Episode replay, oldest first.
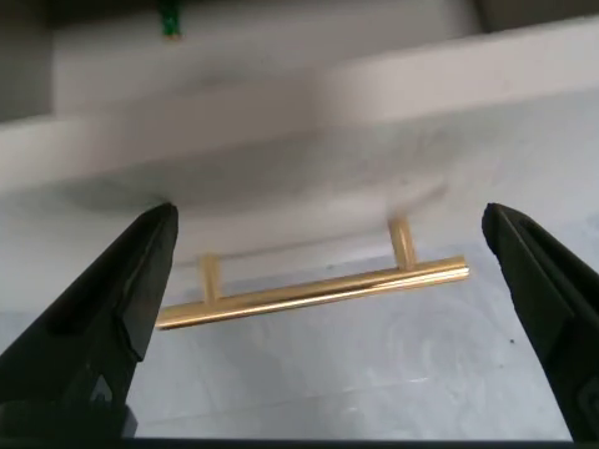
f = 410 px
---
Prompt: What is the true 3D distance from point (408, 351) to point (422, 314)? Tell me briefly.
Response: Around 0.058 m.

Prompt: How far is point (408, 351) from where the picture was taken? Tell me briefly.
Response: 0.610 m.

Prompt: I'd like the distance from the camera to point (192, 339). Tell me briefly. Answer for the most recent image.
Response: 0.649 m or so.

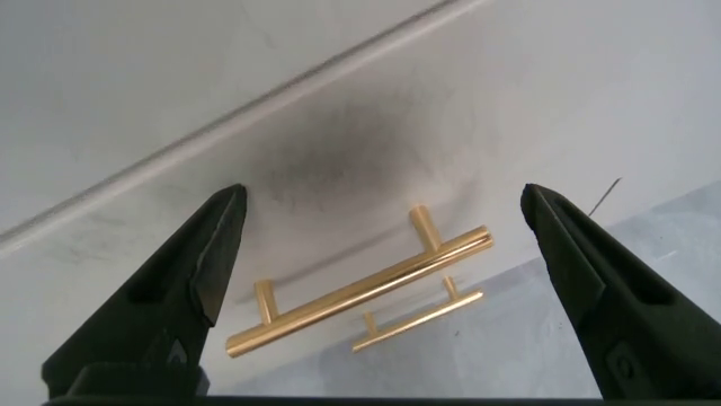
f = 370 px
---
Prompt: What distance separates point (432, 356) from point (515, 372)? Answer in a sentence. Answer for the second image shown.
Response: The distance is about 0.121 m.

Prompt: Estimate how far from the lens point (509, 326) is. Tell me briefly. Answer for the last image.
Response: Depth: 0.555 m.

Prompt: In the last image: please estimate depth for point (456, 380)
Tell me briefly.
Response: Depth: 0.554 m.

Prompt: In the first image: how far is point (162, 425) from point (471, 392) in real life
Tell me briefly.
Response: Estimated: 0.467 m.

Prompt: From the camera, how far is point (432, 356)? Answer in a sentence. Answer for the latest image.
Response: It's roughly 0.576 m from the lens.

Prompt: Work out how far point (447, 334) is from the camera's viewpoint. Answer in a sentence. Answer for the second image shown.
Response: Its depth is about 0.579 m.

